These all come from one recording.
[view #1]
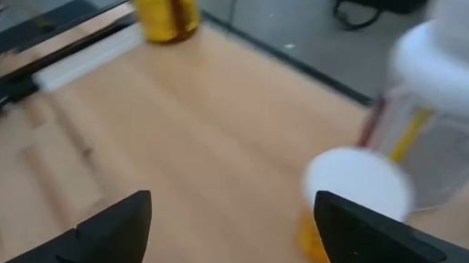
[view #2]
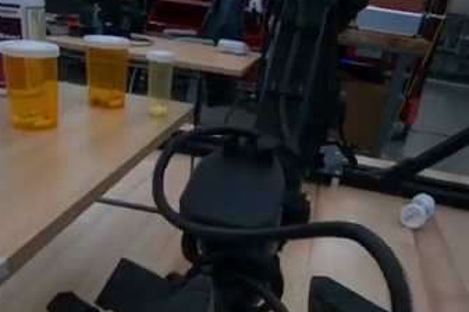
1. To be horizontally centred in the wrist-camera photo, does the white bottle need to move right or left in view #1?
Left
